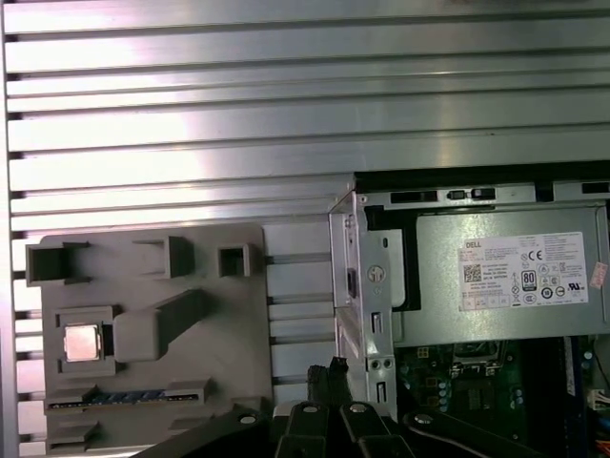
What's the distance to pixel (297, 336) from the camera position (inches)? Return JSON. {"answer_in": 14.8}
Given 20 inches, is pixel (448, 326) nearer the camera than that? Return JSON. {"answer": true}
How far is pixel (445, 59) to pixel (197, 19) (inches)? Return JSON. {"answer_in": 10.2}
